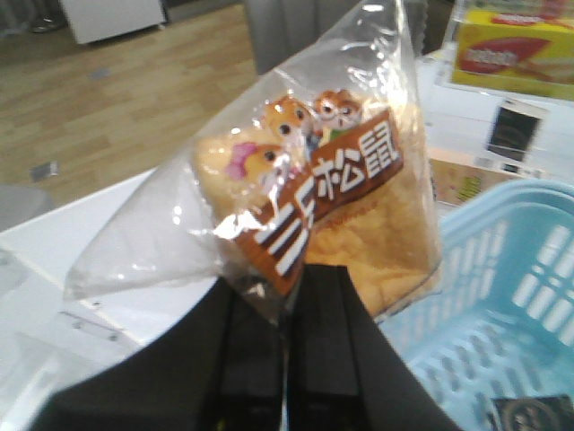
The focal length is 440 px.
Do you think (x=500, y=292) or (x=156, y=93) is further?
(x=156, y=93)

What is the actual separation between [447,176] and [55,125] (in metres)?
2.301

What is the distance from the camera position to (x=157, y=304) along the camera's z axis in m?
0.584

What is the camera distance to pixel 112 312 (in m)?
0.583

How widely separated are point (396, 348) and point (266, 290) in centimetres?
41.1

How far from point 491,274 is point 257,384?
0.466m

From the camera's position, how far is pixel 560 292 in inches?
17.27

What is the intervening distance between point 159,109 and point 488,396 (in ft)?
7.217

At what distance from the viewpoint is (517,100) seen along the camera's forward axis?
0.569 metres

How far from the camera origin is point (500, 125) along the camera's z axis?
57.2 cm

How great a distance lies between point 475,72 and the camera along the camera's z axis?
0.582 m

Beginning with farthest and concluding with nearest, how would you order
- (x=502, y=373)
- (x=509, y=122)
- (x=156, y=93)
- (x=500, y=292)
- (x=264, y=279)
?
(x=156, y=93) → (x=509, y=122) → (x=500, y=292) → (x=502, y=373) → (x=264, y=279)

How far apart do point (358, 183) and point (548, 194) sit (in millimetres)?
357

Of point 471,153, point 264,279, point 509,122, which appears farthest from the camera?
point 471,153

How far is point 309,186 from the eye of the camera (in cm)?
10.4

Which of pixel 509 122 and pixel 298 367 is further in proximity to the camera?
pixel 509 122

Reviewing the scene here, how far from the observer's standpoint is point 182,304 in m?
0.580

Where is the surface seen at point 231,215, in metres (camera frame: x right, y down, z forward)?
(-0.012, 0.004, 0.094)

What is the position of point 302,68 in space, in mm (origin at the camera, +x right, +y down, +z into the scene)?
(4, -35, 120)

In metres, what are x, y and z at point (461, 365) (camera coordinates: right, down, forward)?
(0.187, 0.182, 0.476)

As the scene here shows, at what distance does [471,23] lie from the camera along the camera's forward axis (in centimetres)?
54.5

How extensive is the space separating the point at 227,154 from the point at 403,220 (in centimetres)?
5.9

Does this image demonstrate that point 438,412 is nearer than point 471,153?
Yes
